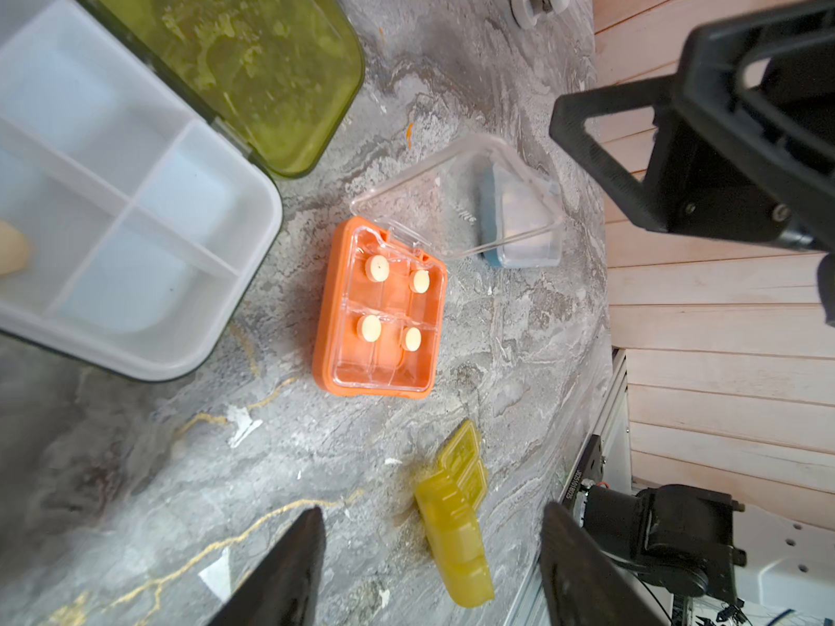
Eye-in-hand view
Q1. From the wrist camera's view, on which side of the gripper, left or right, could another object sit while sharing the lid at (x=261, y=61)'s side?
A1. left

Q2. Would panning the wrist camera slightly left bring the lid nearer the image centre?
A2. yes

